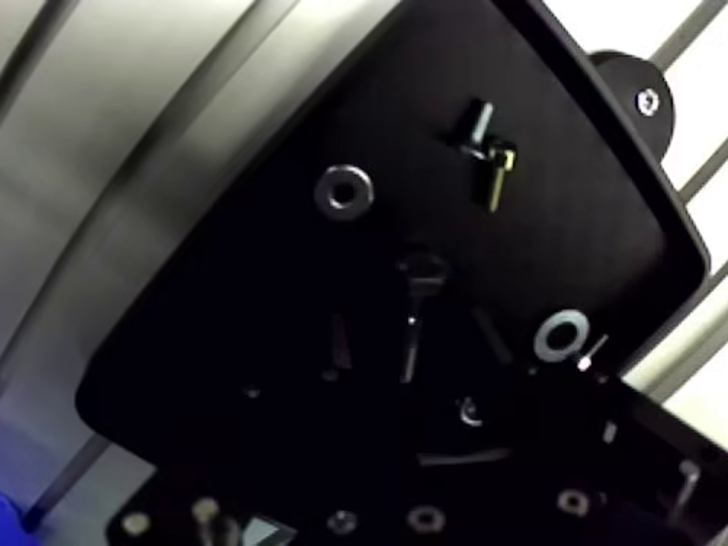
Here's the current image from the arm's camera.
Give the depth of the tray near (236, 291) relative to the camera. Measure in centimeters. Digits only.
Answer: 17.7
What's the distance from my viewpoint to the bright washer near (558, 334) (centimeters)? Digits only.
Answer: 20.2
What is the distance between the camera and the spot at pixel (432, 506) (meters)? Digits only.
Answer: 0.085
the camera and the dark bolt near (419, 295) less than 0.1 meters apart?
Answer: No.
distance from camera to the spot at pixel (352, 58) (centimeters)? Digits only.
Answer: 14.0
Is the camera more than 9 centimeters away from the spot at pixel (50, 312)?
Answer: Yes.
